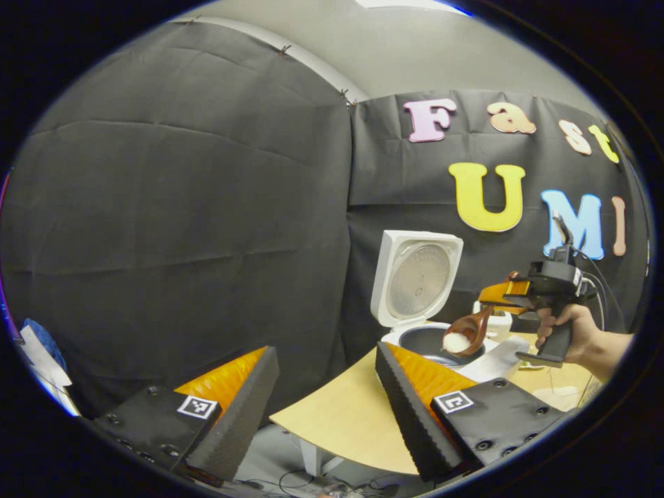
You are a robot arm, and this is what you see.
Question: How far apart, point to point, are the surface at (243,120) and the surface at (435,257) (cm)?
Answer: 79.6 cm

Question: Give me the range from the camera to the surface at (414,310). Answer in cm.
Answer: 57.4 cm

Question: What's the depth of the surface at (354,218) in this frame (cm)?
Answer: 113.5 cm

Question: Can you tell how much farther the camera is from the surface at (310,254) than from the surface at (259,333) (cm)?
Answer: 21.1 cm

